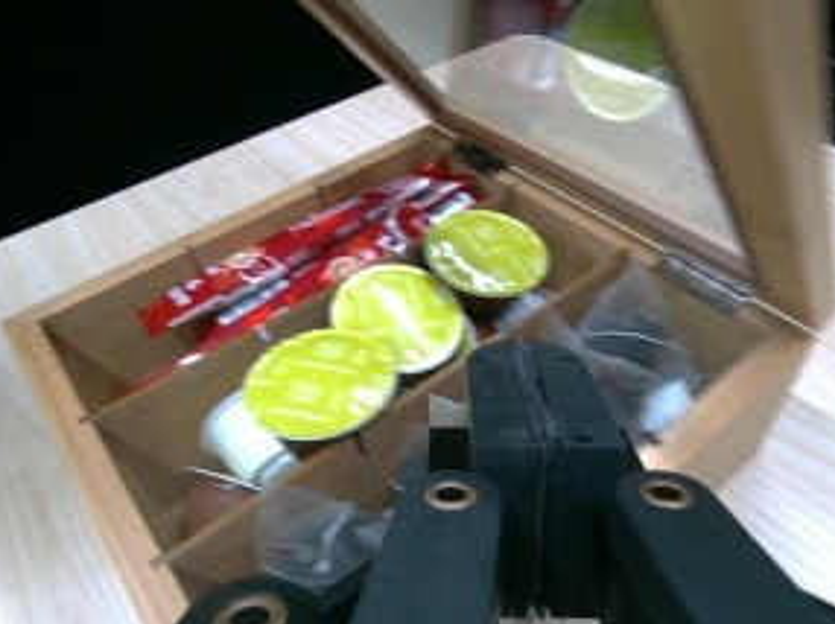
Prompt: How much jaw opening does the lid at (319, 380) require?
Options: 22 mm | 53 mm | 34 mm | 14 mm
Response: 53 mm

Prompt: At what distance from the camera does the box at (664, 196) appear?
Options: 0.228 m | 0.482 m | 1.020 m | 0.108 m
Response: 0.228 m

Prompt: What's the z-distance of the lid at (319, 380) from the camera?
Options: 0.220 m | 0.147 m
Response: 0.220 m

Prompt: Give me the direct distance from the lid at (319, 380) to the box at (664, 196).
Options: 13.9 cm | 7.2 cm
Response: 13.9 cm

